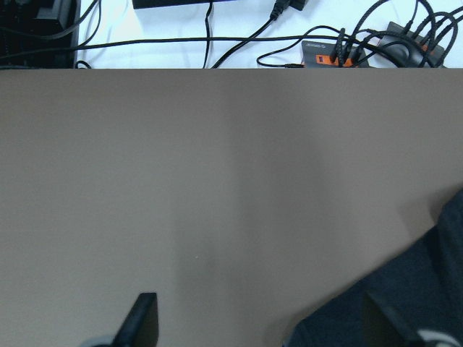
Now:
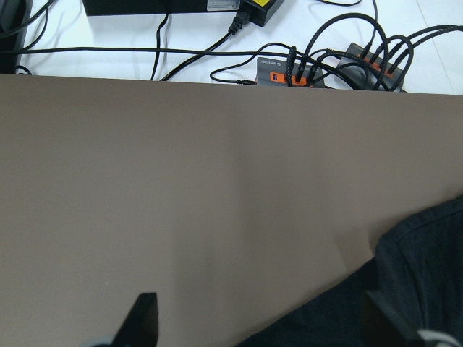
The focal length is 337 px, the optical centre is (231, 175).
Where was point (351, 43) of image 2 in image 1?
[390, 22]
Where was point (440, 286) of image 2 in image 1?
out of view
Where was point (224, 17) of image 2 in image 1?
[264, 3]
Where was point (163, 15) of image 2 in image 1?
[207, 4]
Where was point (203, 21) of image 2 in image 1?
[244, 8]
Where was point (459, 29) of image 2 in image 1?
out of view
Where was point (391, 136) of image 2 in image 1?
out of view
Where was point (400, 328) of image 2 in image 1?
on the gripper
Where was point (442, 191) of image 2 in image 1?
out of view
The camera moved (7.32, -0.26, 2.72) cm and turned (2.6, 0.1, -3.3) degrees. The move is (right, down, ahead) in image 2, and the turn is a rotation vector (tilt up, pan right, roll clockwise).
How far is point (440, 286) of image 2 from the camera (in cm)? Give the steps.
Match in image 1: out of view, so can't triangulate
Depth by eye: about 30.0 cm
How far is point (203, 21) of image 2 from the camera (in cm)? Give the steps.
Match in image 1: (244, 8)
Lens distortion: small
Without the rotation = (244, 8) rotated by (-2.6, -0.1, 3.3) degrees = (252, 28)
Disparity in x = 252 - 203 = 49 px
Pixels from centre = 252 - 231 = 21 px
Depth = (focal length * move right - pixels from centre * move ahead) / disparity = (337 * 7.32 - 21 * 2.72) / 49 = (2466.84 - 57.12) / 49 = 2409.72 / 49 = 49.2 cm
